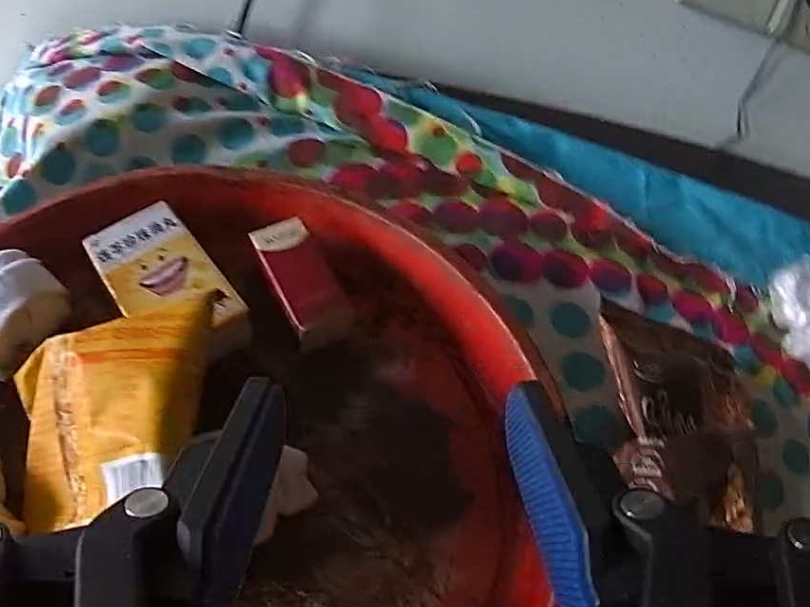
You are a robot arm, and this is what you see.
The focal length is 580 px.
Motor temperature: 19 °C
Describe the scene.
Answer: A gripper with blue-lined jaws reaches over a round red container holding small boxes, a shiny yellow-orange bag and some pale items. The container sits on a colourful dotted cloth, with a brown shiny packet to its right. Behind it are a blue sheet-like material and a pale wall.
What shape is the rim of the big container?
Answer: Its rim is curved and looks round.
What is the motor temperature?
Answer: 19 °C
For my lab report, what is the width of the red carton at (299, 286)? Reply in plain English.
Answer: The span of the red carton at (299, 286) from edge to edge is 0.029 m.
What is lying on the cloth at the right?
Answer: It is a shiny brown packet with writing on it.
